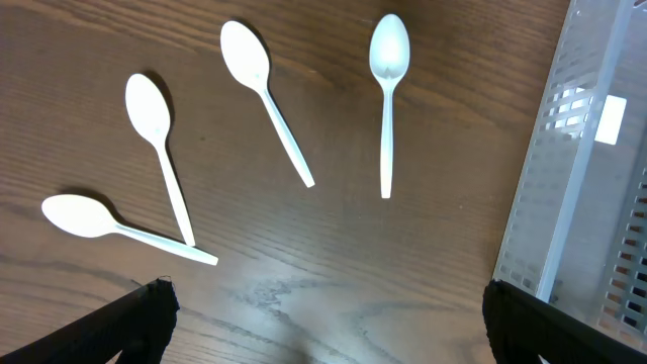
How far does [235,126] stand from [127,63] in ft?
0.397

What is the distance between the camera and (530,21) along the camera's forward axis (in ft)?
1.019

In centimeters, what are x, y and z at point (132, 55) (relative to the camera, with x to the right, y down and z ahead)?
(-18.7, -12.3, 31.4)

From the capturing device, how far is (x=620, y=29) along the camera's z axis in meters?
0.227

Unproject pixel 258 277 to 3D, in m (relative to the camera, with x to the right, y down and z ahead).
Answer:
(-0.067, 0.093, 0.321)

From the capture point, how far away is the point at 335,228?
0.319m

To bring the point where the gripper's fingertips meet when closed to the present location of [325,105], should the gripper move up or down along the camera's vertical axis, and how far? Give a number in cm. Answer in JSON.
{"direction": "up", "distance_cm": 10.7}

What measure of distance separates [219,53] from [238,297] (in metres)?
0.238

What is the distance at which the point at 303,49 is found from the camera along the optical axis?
313mm

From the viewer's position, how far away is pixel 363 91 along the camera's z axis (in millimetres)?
314

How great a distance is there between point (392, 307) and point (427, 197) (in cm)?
11.3

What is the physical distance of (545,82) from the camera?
313 mm

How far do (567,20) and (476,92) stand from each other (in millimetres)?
105

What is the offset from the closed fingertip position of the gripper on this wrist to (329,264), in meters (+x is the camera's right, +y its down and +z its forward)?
(0.003, 0.046, 0.225)

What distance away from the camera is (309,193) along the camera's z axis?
0.318 m

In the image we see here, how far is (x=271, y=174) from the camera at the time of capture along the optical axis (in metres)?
0.317

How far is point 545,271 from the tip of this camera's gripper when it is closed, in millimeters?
225

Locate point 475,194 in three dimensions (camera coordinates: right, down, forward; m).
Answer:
(0.144, 0.012, 0.317)

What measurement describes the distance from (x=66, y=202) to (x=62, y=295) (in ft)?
0.314

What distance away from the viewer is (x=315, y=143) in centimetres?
31.6

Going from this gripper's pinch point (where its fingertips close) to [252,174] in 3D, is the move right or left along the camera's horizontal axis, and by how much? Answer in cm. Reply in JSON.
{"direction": "left", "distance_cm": 7.1}

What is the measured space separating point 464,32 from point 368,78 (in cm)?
10.2
